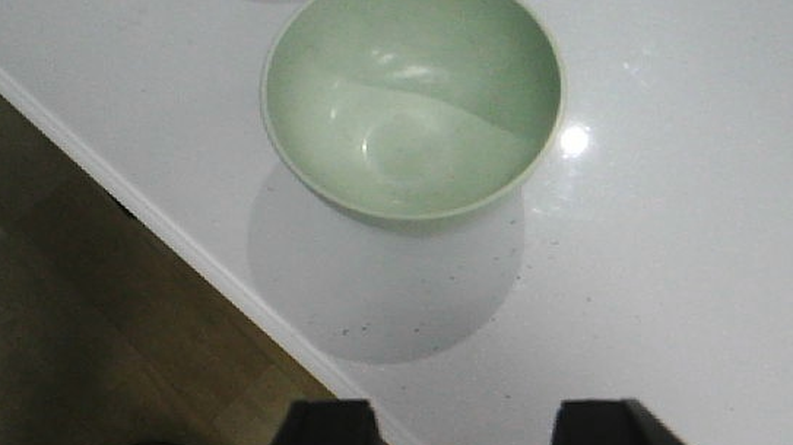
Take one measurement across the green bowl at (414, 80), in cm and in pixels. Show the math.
Real span ~ 12.9 cm
Edge pixels: (263, 92), (560, 92)
Apparent span = 560 - 263 = 297 px
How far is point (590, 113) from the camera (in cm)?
38.1
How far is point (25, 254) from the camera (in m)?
1.182
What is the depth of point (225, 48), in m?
0.397
